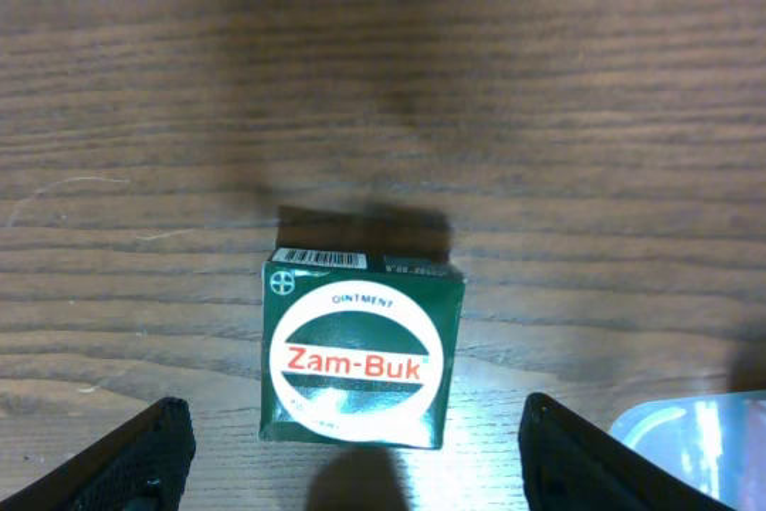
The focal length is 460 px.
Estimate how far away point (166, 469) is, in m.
0.086
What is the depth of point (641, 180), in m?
0.157
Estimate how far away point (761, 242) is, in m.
0.160
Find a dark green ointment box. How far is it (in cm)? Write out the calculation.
Location: (361, 310)
Endpoints: (263, 343), (453, 353)
Span in the image = √((453 - 263)² + (353 - 343)²) = 190 px
True span ≈ 5.8 cm
Distance from the camera = focal length · true span / span in the image = 460 · 5.8 / 190 = 14.0 cm
